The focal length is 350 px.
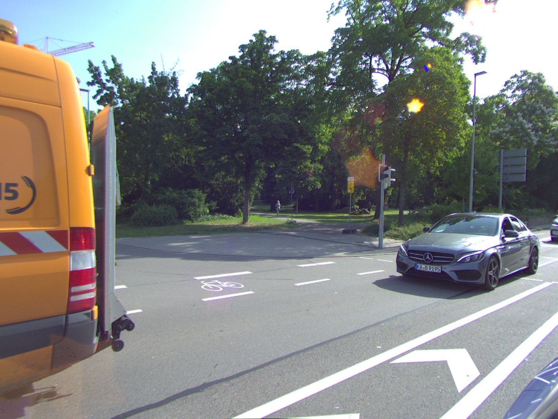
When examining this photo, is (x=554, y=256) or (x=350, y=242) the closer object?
(x=554, y=256)

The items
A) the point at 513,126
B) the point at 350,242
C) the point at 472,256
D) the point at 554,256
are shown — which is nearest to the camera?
the point at 472,256

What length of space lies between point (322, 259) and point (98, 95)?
27.3 ft

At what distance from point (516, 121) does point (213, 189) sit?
24314 mm

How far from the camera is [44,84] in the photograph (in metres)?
2.34

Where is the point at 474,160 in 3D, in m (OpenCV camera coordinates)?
(13.01, -3.14, 23.54)

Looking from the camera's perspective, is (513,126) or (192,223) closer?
(192,223)

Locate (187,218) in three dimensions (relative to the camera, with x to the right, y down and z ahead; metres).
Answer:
(-6.01, 0.52, 22.37)

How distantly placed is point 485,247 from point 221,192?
2346 centimetres

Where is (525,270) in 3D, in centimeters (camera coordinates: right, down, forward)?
(602, 144, 872)

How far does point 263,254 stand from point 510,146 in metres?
23.4

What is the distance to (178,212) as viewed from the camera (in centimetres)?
2161

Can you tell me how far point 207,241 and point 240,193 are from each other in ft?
49.8

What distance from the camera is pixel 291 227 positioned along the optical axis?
21.9 metres

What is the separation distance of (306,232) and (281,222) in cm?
680

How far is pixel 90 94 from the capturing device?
2546 mm

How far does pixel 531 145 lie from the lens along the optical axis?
25.9 m

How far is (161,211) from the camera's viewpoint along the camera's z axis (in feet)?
65.1

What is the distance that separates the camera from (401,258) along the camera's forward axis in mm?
7487

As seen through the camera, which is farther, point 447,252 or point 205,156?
point 205,156

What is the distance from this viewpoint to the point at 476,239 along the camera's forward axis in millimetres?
6909

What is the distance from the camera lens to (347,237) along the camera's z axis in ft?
53.5

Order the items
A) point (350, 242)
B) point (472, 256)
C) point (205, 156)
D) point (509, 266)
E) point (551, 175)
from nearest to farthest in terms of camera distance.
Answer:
point (472, 256)
point (509, 266)
point (350, 242)
point (205, 156)
point (551, 175)
